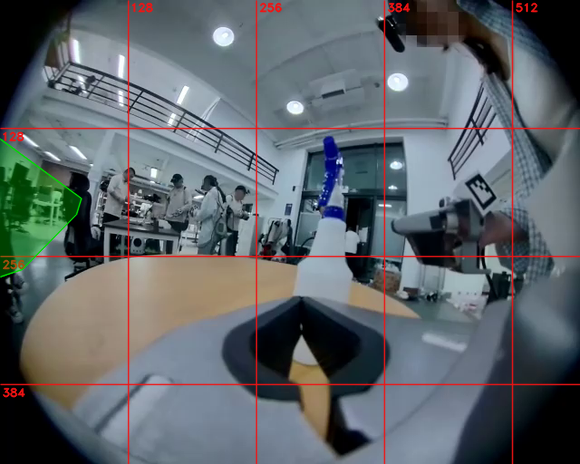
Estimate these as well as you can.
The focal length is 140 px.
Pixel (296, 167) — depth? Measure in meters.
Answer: 3.99
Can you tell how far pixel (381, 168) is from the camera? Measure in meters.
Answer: 3.04
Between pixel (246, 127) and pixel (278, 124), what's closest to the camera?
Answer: pixel (246, 127)
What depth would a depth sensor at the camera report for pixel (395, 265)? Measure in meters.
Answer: 2.75
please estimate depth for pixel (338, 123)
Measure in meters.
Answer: 3.13
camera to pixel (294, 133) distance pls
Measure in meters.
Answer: 3.88
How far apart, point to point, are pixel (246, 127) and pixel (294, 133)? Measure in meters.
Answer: 1.56
